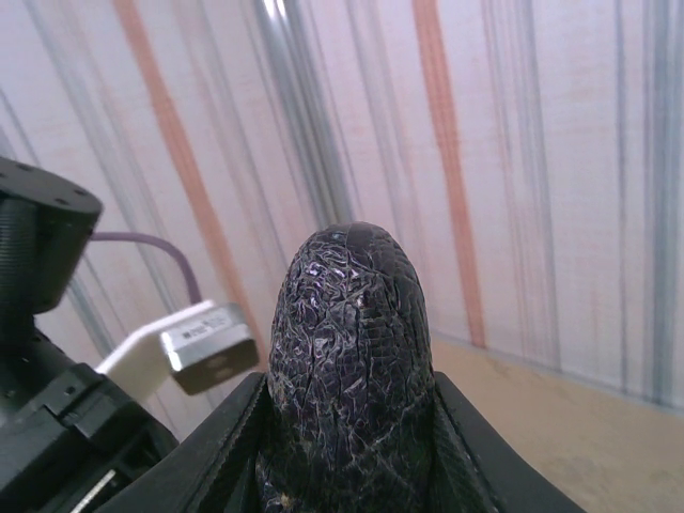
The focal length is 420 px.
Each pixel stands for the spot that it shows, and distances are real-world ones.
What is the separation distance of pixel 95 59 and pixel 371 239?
680 millimetres

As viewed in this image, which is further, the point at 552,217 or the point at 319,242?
the point at 552,217

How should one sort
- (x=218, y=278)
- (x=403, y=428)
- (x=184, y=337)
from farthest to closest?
1. (x=218, y=278)
2. (x=184, y=337)
3. (x=403, y=428)

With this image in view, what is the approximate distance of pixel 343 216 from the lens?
0.878 meters

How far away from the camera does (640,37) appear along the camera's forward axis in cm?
41.2

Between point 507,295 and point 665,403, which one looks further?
point 507,295

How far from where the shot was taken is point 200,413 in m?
0.759

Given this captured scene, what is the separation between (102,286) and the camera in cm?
63.8

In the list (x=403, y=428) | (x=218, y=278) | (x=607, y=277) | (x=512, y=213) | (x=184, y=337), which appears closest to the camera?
(x=403, y=428)

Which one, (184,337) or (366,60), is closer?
(184,337)

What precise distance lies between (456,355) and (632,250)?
12.66 inches

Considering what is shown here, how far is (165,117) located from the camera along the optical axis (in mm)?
668

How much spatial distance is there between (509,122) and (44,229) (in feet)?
1.731

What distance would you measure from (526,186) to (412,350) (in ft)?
1.790

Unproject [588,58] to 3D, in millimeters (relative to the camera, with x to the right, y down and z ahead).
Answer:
(269, -212, 451)

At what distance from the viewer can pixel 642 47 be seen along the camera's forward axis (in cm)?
41.4

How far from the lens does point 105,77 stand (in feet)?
2.002

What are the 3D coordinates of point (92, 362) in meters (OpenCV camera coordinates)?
(-0.379, 0.167, 0.641)

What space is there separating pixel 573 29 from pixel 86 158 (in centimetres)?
64.8

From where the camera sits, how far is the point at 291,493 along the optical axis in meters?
0.078

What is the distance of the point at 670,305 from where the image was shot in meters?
0.490

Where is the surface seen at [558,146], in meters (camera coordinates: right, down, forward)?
(0.268, -0.131, 0.512)

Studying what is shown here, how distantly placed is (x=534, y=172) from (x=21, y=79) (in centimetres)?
68.5
